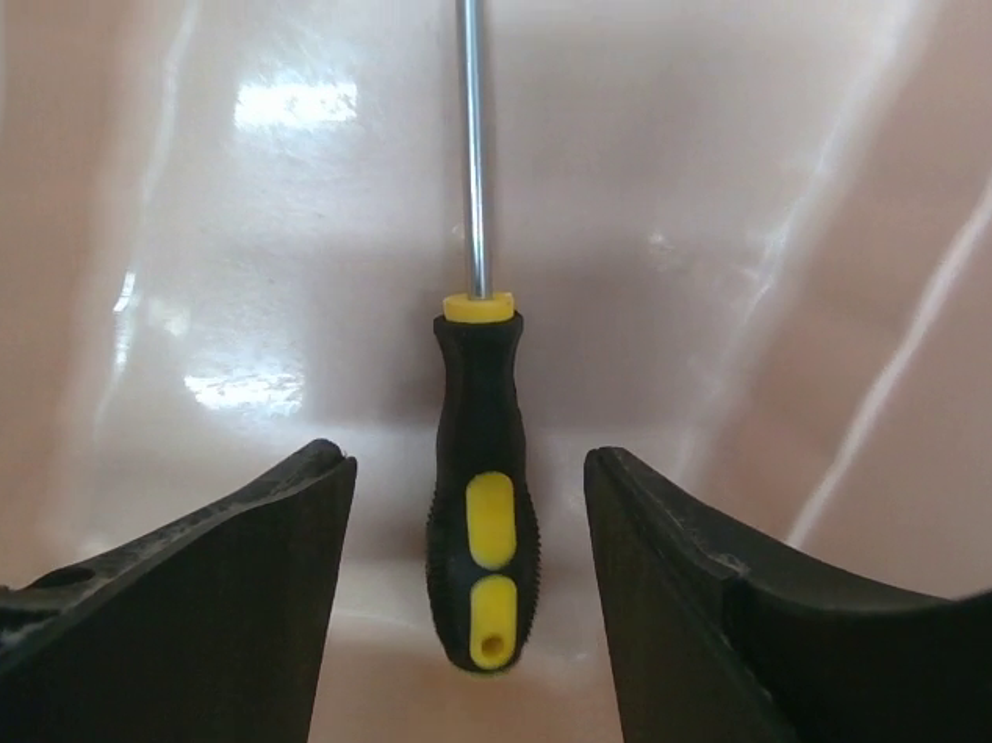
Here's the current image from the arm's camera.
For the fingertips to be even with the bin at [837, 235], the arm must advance 5.4 centimeters.
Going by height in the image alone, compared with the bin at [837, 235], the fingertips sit lower.
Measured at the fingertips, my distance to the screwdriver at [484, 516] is 2.0 centimeters.
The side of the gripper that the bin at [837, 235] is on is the right.
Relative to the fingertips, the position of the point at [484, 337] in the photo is higher.
